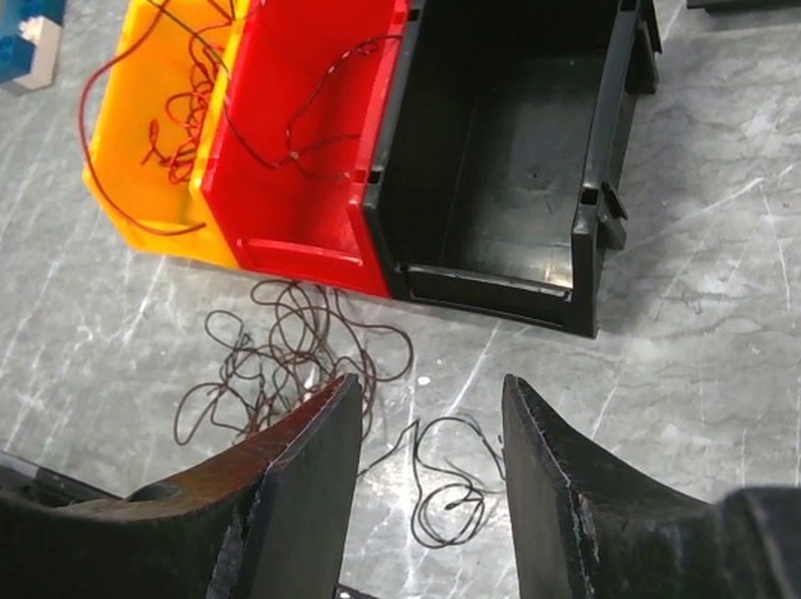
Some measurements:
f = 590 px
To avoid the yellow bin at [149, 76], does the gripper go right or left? Right
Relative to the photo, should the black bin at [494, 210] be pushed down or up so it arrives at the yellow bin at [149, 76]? Up
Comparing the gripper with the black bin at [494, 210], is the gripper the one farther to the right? No
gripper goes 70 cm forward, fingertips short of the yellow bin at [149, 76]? No
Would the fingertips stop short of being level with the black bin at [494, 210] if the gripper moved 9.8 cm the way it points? Yes
